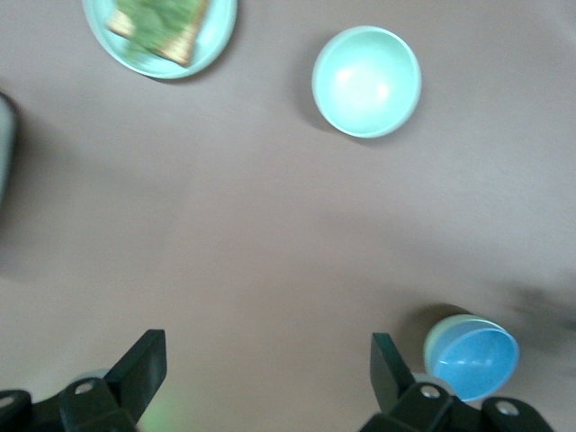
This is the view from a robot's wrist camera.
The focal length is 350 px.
Q: hmm, the bowl at 366,76... left of my hand or right?
A: Right.
Q: What's the along-axis gap between the gripper tips and the bowl at 366,76?
A: 34.3 centimetres.
Q: To point directly at the bowl at 366,76, which way does the arm need to shift in the wrist camera view, upward or downward?
A: Up.
